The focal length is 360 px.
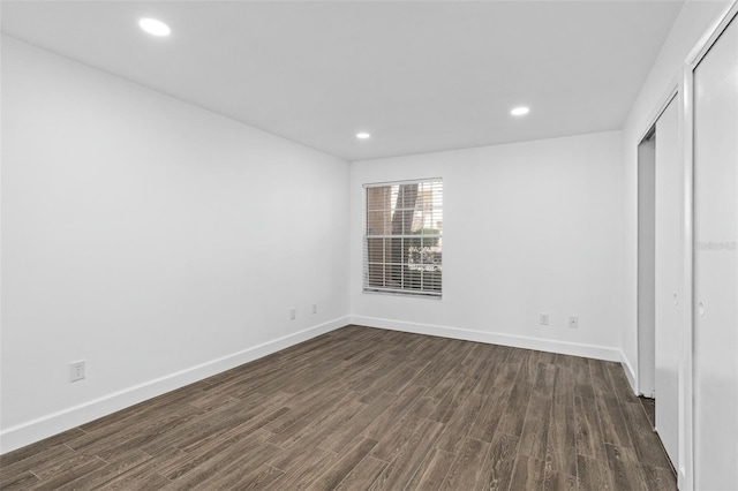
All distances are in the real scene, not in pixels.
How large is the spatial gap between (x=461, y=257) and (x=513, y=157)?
1.42 metres

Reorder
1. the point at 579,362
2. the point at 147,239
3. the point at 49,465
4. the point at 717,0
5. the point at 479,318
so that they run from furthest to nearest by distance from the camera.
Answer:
the point at 479,318
the point at 579,362
the point at 147,239
the point at 49,465
the point at 717,0

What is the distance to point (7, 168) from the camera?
2186mm

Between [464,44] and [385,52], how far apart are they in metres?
0.50

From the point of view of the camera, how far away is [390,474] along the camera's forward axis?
6.52ft

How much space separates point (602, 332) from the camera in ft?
13.0

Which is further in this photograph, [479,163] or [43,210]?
[479,163]

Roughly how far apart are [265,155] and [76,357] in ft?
8.39

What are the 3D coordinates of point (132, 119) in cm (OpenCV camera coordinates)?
(-188, -100, 282)

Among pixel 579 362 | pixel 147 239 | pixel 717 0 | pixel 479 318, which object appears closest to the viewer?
pixel 717 0

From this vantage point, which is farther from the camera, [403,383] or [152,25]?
[403,383]

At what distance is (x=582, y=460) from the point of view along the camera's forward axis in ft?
6.91

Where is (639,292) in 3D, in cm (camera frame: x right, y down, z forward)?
(224, 39, 295)

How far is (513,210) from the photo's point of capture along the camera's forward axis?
444 cm

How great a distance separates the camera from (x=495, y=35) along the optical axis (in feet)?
6.95

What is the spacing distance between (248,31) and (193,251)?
6.53 feet

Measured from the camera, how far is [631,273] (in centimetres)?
322

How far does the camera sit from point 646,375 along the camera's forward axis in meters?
2.93

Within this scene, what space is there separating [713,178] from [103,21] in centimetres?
316

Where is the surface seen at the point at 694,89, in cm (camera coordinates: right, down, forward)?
(155, -74, 169)

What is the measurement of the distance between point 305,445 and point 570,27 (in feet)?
9.78

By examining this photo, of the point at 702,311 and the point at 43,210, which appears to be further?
the point at 43,210

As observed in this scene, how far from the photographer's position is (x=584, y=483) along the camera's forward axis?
6.25ft
